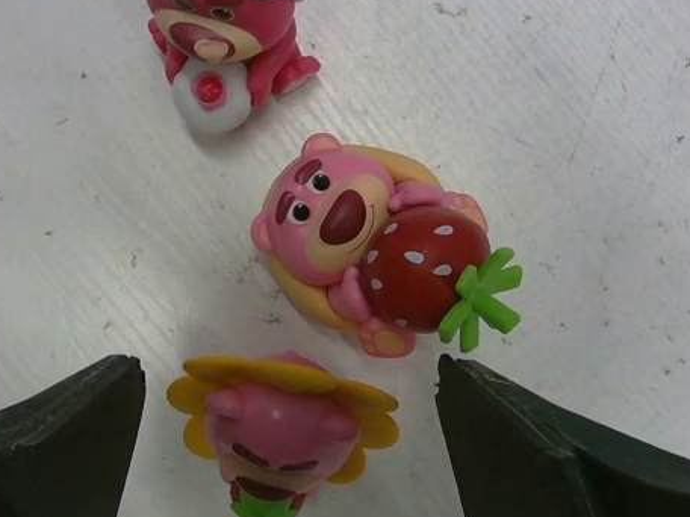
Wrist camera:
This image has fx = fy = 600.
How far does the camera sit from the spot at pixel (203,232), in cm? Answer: 18.2 cm
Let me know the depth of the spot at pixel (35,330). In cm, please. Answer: 17.9 cm
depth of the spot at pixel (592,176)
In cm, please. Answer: 18.8 cm
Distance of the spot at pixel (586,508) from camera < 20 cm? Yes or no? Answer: Yes
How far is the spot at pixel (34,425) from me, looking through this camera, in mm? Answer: 90 mm
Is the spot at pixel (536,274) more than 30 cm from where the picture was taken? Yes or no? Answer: No
